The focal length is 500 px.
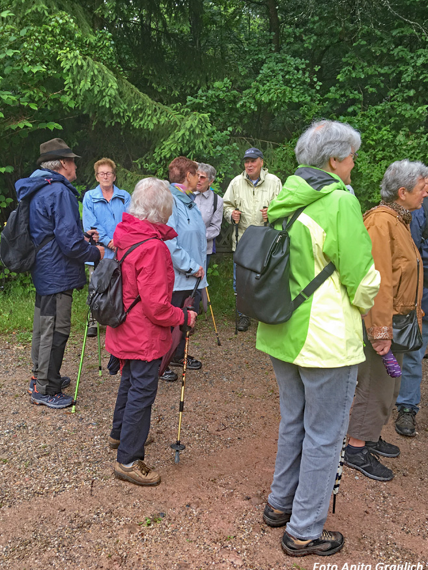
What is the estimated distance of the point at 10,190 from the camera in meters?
8.72

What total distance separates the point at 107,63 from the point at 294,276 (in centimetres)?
635

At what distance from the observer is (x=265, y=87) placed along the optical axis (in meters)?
8.12

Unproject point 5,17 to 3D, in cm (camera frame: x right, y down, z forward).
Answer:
(-292, -374, 702)

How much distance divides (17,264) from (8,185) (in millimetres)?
4957

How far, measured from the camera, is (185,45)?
8610 mm

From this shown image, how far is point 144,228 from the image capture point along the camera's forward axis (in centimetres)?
317

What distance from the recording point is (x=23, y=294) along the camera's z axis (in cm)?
788

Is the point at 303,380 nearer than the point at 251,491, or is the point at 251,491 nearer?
the point at 303,380

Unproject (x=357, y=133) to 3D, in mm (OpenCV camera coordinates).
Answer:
(750, -791, 2615)

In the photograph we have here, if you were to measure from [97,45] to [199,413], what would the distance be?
5.79 meters

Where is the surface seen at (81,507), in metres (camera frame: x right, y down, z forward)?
(-0.82, 1.38, 3.11)

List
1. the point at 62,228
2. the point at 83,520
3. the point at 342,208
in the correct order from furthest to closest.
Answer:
the point at 62,228 → the point at 83,520 → the point at 342,208

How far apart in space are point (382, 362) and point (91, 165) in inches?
258

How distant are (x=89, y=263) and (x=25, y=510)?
401cm

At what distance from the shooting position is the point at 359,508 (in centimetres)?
316

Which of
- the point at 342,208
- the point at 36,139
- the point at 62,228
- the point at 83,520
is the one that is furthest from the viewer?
the point at 36,139

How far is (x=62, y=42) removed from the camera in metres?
7.11

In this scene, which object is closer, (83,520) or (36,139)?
(83,520)

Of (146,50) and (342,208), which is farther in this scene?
(146,50)

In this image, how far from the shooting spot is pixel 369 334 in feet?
10.6

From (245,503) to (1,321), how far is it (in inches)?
198

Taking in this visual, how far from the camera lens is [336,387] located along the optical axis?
8.24ft
